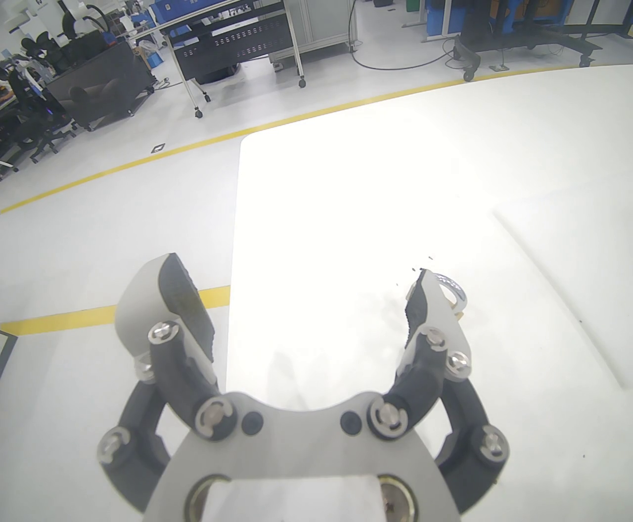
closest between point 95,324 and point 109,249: point 95,324
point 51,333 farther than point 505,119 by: 72.0 cm
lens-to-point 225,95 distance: 253.6 cm
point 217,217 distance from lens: 141.4 cm
